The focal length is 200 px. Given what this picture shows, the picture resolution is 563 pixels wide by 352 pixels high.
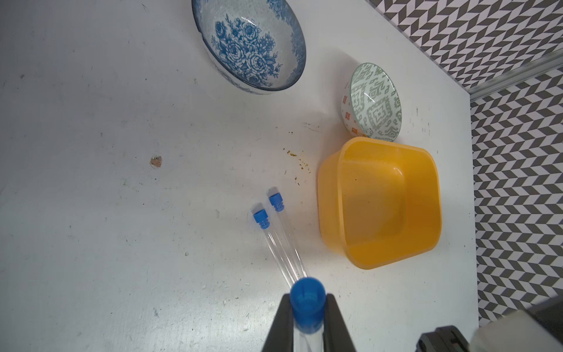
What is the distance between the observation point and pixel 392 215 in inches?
15.75

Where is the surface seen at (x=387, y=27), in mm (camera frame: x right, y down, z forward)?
(210, -345, 455)

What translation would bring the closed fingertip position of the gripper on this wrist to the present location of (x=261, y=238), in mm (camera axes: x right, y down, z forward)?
(-45, 12, 160)

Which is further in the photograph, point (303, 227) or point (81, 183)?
point (303, 227)

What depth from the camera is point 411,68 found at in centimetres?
49.1

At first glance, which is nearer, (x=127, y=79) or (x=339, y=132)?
(x=127, y=79)

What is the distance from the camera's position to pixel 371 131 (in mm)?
346

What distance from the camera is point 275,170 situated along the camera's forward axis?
0.274 m

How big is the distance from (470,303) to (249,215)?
2.249 feet

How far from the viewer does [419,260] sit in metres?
0.439

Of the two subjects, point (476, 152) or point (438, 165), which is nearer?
point (438, 165)

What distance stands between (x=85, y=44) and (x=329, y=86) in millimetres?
301

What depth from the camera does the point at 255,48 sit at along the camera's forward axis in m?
0.252

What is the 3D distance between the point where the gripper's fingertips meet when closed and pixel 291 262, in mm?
186

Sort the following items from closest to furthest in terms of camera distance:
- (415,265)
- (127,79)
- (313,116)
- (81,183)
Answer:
(81,183) < (127,79) < (313,116) < (415,265)

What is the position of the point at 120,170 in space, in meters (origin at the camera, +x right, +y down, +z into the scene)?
(-0.169, -0.015, 0.188)

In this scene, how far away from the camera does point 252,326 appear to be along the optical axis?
0.241 meters

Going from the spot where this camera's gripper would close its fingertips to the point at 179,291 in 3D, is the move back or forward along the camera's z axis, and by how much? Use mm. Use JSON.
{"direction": "forward", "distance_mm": 109}

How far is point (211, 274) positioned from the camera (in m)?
0.221

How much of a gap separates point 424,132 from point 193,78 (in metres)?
0.521

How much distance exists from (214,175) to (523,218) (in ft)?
2.674

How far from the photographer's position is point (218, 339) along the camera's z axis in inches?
8.66

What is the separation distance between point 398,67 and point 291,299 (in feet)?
1.789

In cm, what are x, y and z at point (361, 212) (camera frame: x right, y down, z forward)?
(11.8, 4.3, 35.4)

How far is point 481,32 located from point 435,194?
0.425 m

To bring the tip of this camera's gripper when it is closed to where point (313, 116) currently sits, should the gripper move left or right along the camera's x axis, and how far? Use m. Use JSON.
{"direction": "right", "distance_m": 0.028}

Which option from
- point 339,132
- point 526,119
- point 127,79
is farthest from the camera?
point 526,119
